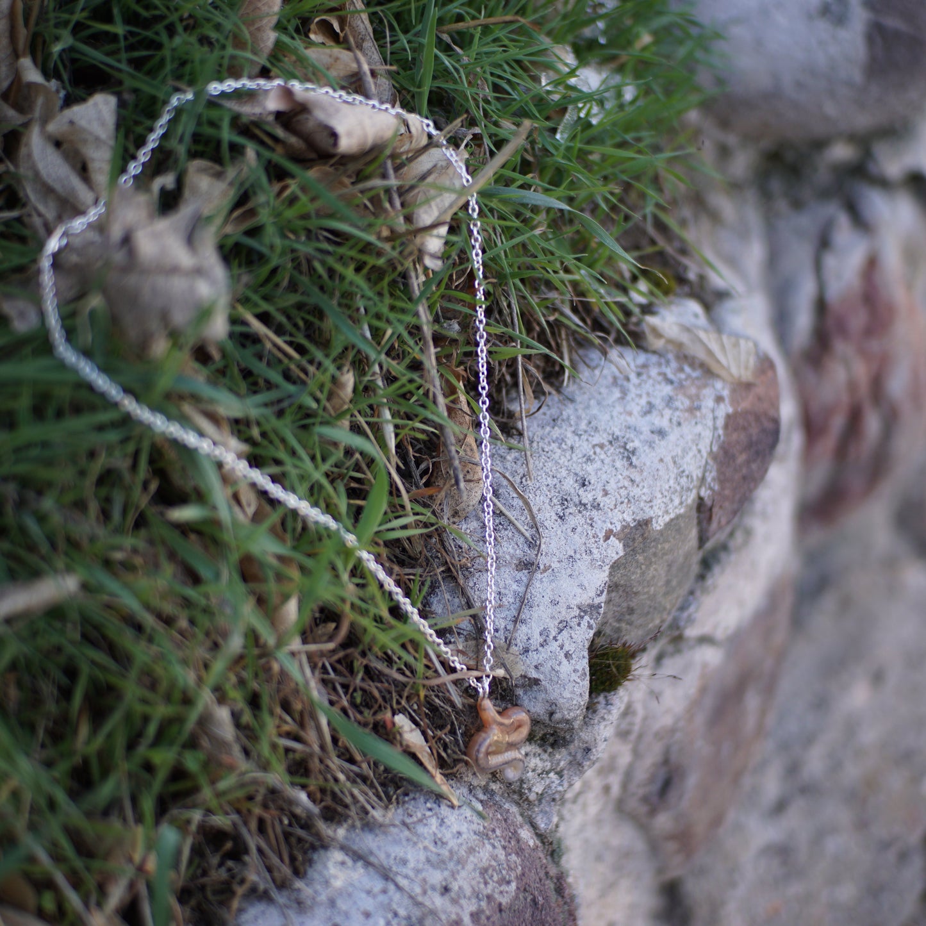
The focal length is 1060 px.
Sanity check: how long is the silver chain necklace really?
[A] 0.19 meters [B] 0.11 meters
A
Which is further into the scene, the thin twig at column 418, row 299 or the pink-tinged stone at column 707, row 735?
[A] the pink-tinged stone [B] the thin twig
A
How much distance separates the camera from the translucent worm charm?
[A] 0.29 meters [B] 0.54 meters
A
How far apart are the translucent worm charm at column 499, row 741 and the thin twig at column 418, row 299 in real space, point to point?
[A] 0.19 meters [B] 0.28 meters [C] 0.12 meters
C
